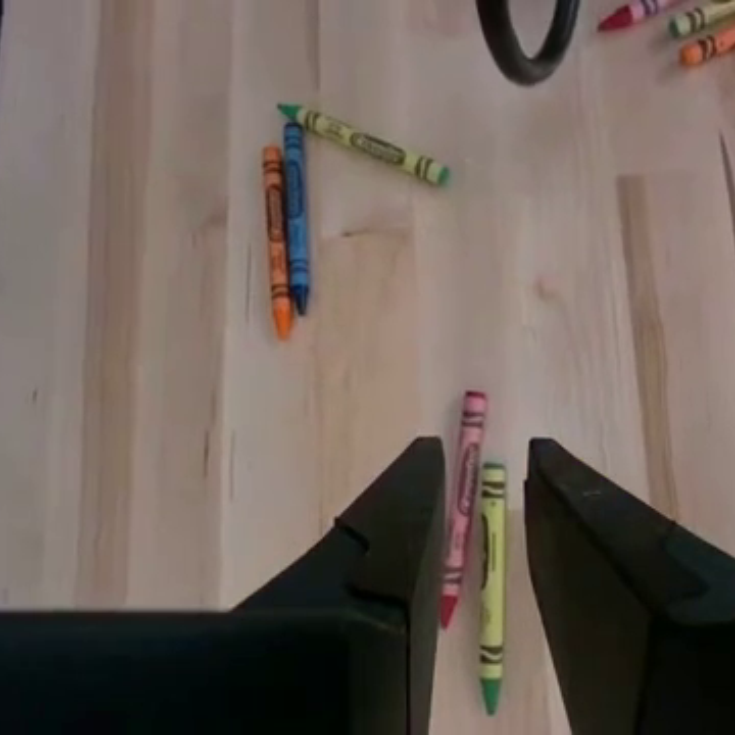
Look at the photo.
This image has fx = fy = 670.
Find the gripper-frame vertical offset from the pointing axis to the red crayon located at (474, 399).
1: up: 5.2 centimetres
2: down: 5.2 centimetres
2
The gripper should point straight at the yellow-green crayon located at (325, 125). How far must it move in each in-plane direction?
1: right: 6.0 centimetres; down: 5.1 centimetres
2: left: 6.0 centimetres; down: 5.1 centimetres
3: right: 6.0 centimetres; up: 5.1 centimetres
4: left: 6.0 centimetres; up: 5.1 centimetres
4
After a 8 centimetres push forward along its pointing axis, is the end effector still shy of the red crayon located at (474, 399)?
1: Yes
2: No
1
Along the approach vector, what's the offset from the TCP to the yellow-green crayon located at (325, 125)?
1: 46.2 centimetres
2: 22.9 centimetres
2
